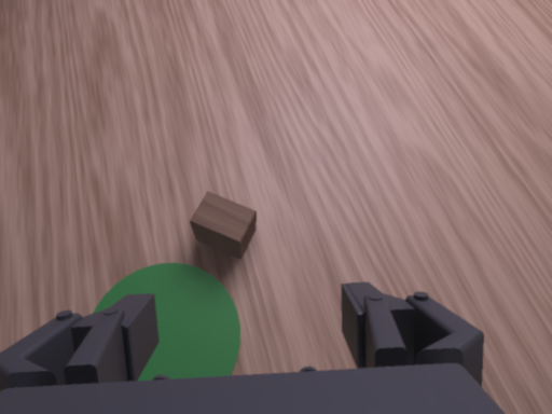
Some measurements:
### From the camera, how far is the coaster at pixel (185, 320)? Use inches. Roughly is fine. Leave out the unit.
10

### From the camera, how far is the surface at (91, 113)? Use inches. Roughly is fine. Leave out the unit.
13

### From the camera, how far is the block at pixel (224, 224)? Use inches. Roughly is fine. Leave out the unit.
10

### From the camera, how far is the surface at (298, 183)? Use inches. Roughly is fine. Leave out the unit.
12

